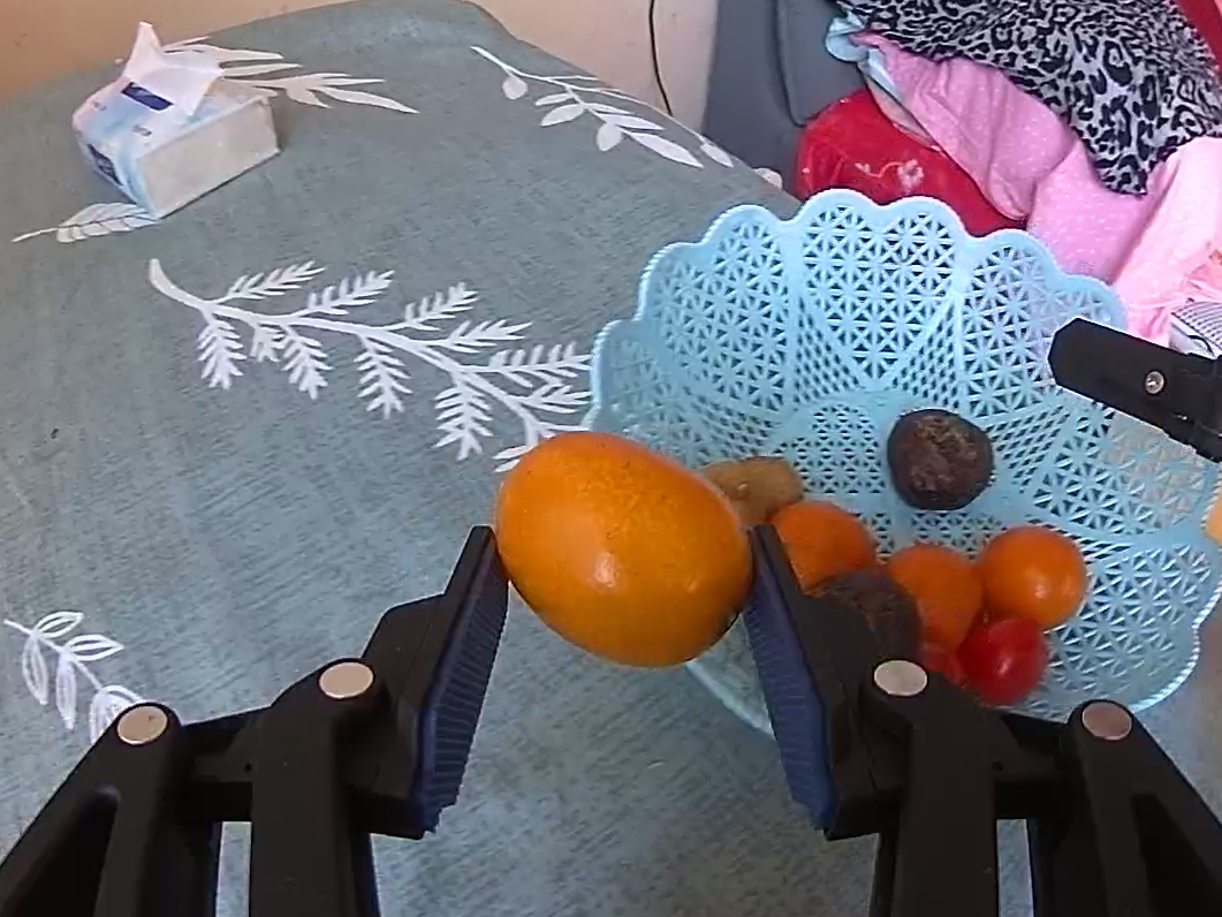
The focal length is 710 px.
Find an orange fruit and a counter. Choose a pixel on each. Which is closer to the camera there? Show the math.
Orange fruit: pixel (622, 548), depth: about 10.2 cm
Counter: pixel (55, 410), depth: about 23.2 cm
Depths: 10.2 < 23.2
Answer: orange fruit
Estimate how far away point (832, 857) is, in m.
0.15
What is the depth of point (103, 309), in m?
0.28
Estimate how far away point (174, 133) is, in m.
0.31
